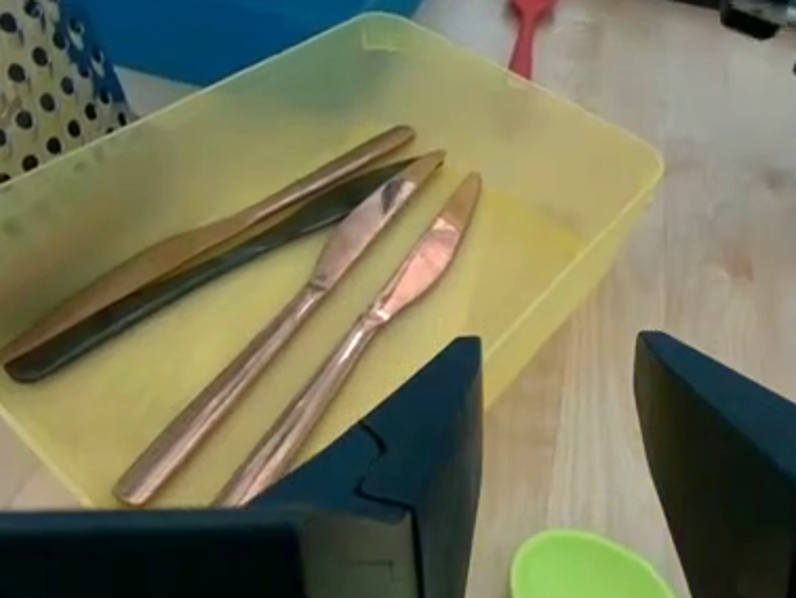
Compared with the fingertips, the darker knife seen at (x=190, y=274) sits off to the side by 14.9 centimeters to the left.
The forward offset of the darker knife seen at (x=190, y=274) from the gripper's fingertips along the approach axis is 19.2 centimeters.
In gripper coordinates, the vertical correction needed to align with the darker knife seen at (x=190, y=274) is 6.7 centimeters down.
